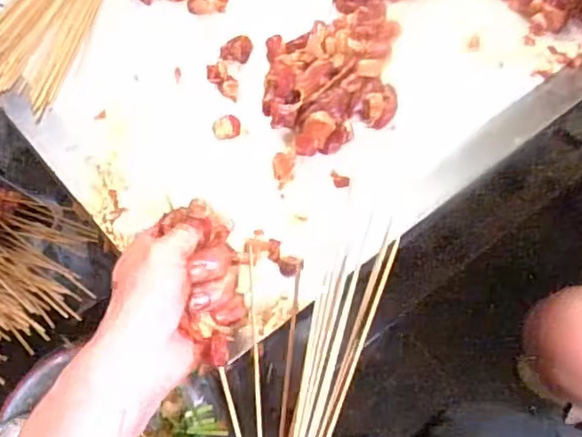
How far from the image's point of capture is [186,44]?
1.969 feet

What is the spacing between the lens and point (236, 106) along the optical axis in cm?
54.9

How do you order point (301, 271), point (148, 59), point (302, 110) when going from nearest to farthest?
point (301, 271), point (302, 110), point (148, 59)

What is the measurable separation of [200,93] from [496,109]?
267mm

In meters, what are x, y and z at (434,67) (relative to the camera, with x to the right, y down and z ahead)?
(0.131, -0.139, 0.581)

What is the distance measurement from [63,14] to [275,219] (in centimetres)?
35.4

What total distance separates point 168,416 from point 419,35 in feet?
1.602

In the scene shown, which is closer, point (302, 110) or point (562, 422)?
point (302, 110)

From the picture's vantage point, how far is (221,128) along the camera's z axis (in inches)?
20.47

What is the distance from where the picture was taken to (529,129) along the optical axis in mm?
528

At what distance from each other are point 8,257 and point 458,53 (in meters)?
0.537

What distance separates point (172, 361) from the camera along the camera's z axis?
1.089ft

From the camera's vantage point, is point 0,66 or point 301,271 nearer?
point 301,271

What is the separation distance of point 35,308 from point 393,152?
1.332ft

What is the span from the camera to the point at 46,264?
0.677 meters

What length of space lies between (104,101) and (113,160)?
79 millimetres

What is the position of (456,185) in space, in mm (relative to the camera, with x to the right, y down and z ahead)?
(131, -24, 493)

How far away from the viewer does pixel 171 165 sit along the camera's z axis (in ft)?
1.668

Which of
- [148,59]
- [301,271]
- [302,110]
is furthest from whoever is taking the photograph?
[148,59]

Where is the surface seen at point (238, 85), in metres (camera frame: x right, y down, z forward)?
(-0.054, -0.124, 0.562)

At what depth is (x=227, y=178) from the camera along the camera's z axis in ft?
1.644

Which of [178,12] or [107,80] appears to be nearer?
[107,80]

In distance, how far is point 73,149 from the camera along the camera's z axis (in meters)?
0.515
